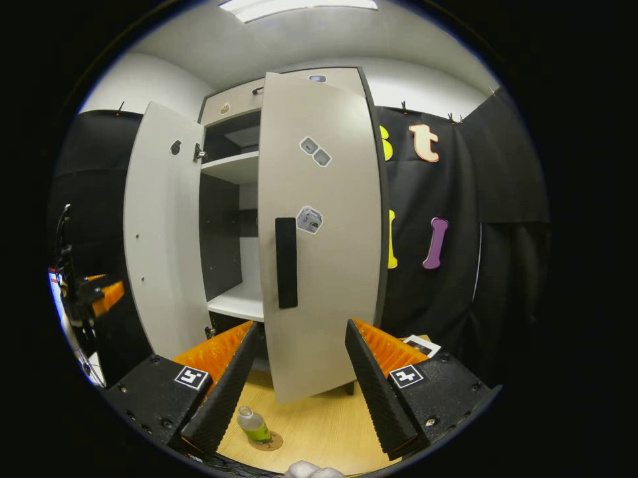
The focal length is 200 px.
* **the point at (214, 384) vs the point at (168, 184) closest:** point at (214, 384)
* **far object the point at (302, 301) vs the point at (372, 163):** point at (372, 163)
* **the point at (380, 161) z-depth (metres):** 0.388
